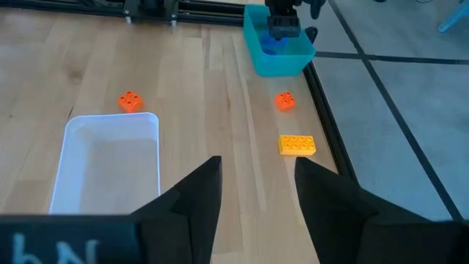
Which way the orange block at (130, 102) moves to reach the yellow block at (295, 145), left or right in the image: right.
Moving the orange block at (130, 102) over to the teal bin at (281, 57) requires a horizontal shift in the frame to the right.
